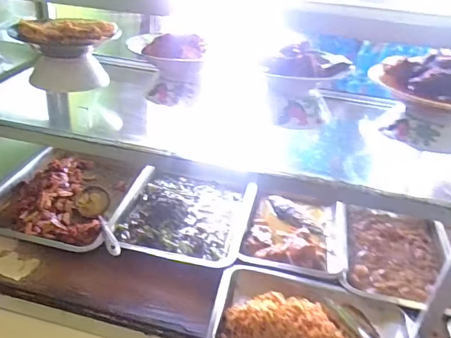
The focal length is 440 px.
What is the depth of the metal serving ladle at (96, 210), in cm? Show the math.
Edge pixels: (78, 195), (121, 253)
Real size ≈ 13.9 cm
Size in the image = √((121 − 78)² + (253 − 195)²) = 72 px
Depth = focal length × real size ÷ size in the image = 440 × 13.9 ÷ 72 = 84.9 cm
